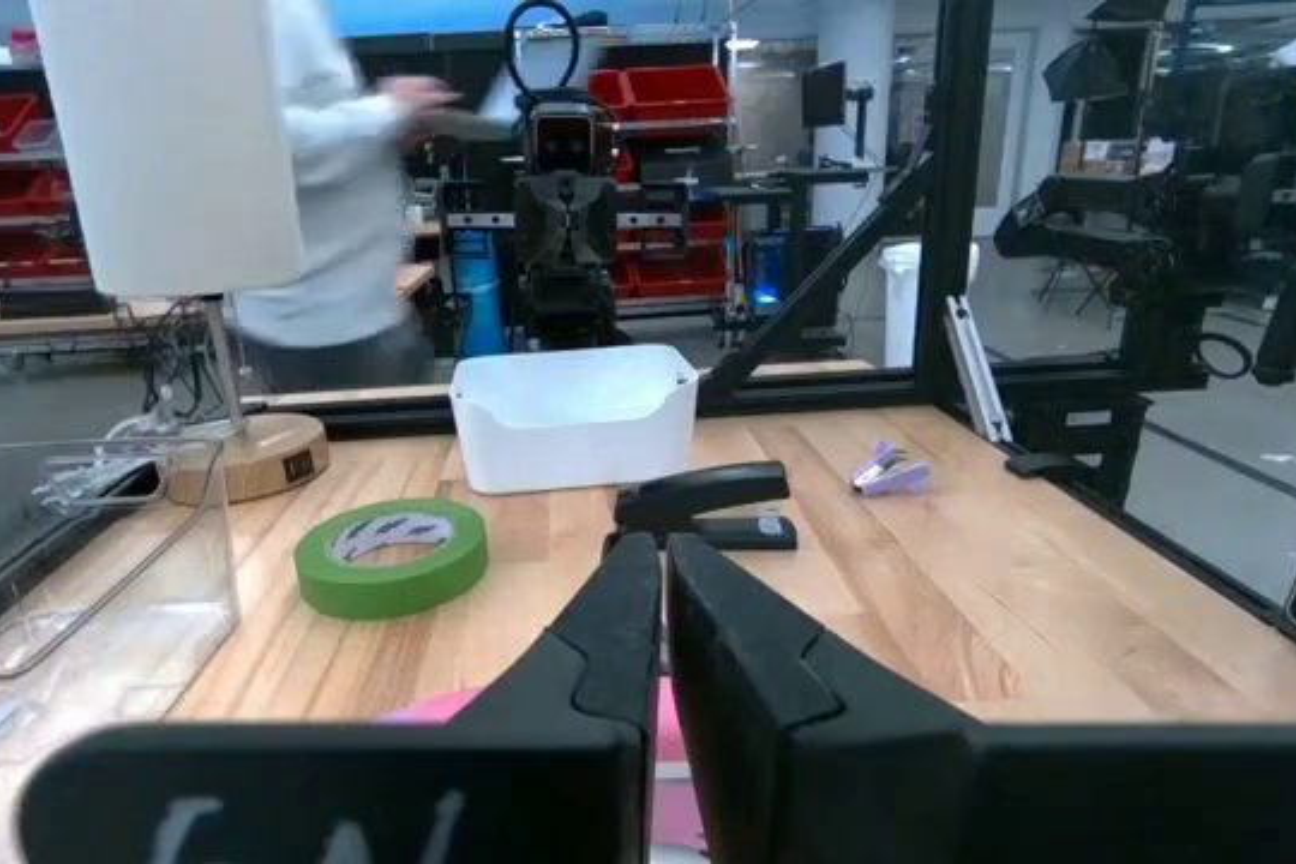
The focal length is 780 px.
Hey, quick one: is the white bin seen at (543, 399) or the green tape the smaller object in real life?
=> The green tape.
is the white bin seen at (543, 399) down or up from the green tape in the photo? one word answer
=> Up.
Relative to the lamp seen at (159, 63), how far left/right, up/down and forward/back is the white bin seen at (543, 399), using the camera's directions?
=> 9.8 inches to the right; 8.6 inches down; 7.3 inches forward.
When the green tape is moved to the white bin seen at (543, 399), does it go right or left in the photo?
=> Right.
Which is it for the green tape to reach the white bin seen at (543, 399): farther from the camera, or closer to it?
=> Farther.
